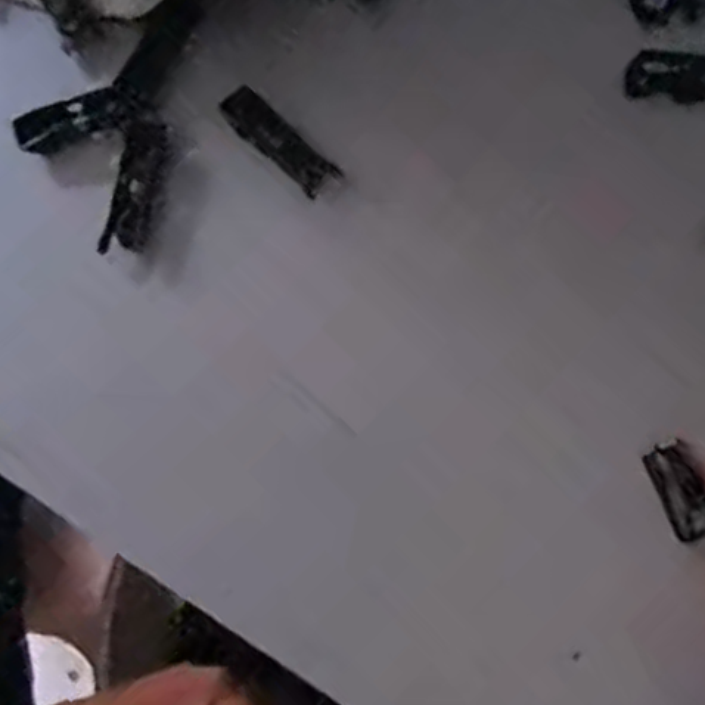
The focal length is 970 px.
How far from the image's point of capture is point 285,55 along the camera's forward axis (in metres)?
0.464

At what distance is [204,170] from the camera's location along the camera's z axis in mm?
464

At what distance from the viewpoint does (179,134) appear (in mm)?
464

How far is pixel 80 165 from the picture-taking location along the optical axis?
45.9 cm

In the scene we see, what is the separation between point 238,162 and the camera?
46.5cm

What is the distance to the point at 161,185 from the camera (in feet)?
1.505

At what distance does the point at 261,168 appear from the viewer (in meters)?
0.465

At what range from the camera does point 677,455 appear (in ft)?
1.305

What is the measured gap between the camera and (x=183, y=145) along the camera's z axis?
0.464 meters
